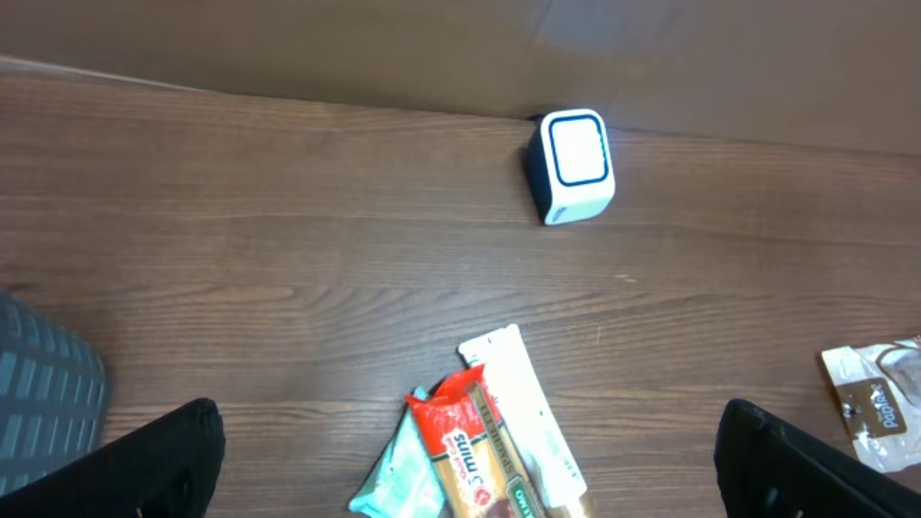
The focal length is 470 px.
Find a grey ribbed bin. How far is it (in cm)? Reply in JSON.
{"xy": [55, 389], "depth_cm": 35.7}
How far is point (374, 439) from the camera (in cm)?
48.6
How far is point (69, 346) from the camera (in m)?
0.392
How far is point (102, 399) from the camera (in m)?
0.439
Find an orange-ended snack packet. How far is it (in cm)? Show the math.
Position in the image: (478, 465)
Opposite edges: (437, 471), (510, 440)
Span in pixels = √((510 - 437)² + (471 - 440)²) = 79 px
Physical span ≈ 7.8 cm
Distance from the camera = focal length · physical span / span in pixels = 470 · 7.8 / 79 = 46.4 cm
